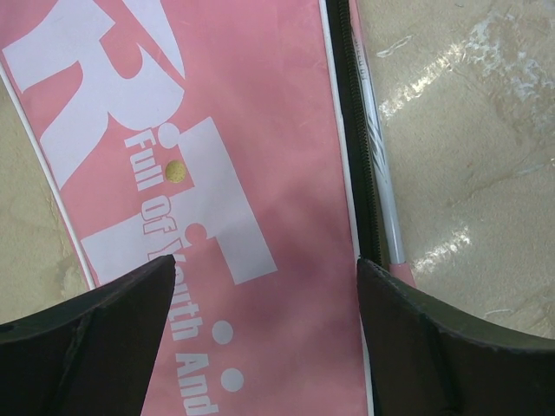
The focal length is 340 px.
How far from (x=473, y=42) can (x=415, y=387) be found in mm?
151

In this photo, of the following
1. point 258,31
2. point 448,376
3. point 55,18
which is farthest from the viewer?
point 55,18

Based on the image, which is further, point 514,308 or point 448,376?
point 514,308

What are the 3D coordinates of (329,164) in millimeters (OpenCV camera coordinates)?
(21, -21, 155)

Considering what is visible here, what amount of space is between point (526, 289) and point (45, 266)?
0.896 ft

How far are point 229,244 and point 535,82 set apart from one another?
0.524 feet

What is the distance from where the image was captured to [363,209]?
0.157 m

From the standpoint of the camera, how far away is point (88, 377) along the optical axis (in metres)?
0.081

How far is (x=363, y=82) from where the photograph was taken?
156 millimetres

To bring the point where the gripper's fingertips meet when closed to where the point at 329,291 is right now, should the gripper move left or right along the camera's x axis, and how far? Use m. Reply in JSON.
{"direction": "right", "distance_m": 0.030}

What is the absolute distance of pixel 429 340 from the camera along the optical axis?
0.251ft

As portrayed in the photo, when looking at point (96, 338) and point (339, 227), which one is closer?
point (96, 338)

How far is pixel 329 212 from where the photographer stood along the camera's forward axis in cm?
15.7

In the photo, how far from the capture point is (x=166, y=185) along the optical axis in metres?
0.173

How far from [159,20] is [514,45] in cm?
16.6

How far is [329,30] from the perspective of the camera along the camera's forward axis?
0.151m

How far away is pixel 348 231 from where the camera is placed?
0.519 feet

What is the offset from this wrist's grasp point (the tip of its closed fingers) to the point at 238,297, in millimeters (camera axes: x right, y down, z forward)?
(-14, 19, 21)

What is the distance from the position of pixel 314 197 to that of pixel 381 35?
85 mm

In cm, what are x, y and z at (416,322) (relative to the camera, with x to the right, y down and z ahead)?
(3.3, 2.8, 8.4)

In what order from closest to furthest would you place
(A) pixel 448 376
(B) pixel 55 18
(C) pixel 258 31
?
(A) pixel 448 376 < (C) pixel 258 31 < (B) pixel 55 18

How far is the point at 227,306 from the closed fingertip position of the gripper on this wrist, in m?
0.038

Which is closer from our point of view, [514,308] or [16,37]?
[514,308]

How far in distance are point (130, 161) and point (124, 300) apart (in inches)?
3.94

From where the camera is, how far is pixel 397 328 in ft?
0.317

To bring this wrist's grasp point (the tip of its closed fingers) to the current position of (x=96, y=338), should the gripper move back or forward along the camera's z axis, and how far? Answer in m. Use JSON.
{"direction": "back", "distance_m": 0.064}

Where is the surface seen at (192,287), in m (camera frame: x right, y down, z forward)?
(-0.047, 0.040, 0.174)
